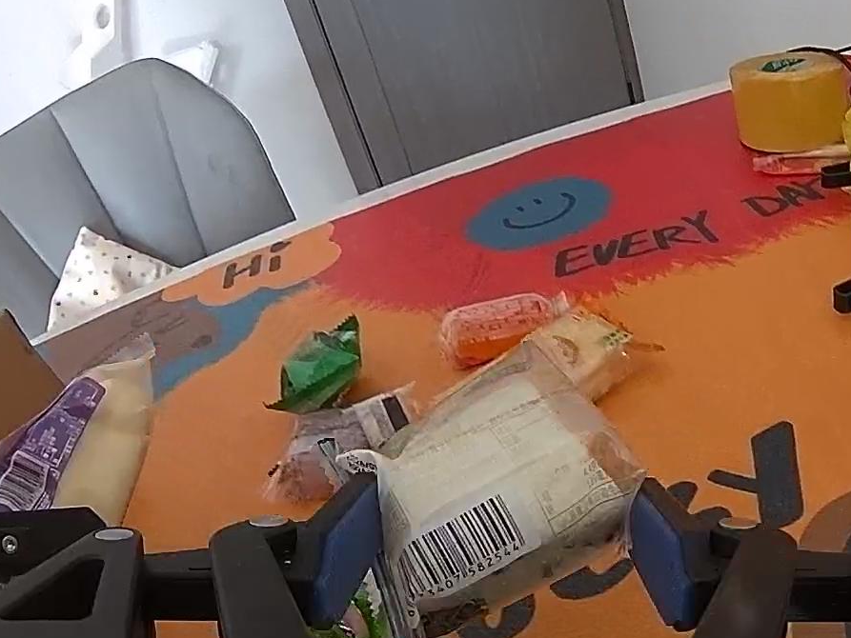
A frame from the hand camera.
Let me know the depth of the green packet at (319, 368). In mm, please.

319mm

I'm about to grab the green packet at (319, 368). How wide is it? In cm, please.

3.1cm

